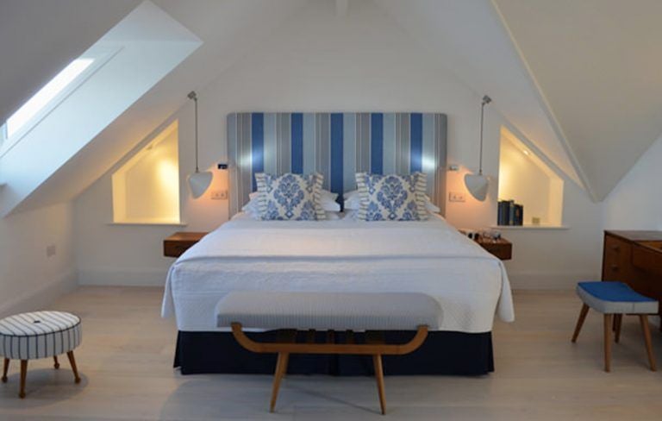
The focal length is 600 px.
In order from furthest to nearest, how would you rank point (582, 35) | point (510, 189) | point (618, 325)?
point (510, 189)
point (618, 325)
point (582, 35)

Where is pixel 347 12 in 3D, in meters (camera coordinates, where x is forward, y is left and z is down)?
(4.89, -0.14, -1.62)

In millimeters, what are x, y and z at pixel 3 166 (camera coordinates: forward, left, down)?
(3877, 2130, -288)

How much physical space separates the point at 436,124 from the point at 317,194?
1.19 m

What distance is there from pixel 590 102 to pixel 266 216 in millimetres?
2305

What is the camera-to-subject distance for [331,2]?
4867 mm

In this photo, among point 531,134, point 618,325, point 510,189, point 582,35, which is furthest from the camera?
point 510,189

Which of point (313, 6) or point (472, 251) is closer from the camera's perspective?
point (472, 251)

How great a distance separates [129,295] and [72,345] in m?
1.79

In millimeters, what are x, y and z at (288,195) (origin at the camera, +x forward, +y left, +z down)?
(4434, 317, -112)

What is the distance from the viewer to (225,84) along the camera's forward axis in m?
4.96

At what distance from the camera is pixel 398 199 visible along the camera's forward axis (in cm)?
442

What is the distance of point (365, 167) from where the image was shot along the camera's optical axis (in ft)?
16.3

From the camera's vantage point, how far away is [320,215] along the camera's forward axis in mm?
4484

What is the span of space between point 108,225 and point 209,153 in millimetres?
1061

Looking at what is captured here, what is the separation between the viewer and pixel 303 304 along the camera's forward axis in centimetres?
280

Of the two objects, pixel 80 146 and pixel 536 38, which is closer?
pixel 536 38

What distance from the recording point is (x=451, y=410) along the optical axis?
9.34ft

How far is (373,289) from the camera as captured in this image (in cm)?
312

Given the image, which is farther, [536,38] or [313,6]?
[313,6]

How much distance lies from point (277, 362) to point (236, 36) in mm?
2420

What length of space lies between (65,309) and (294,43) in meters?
2.73

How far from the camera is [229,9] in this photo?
372 centimetres
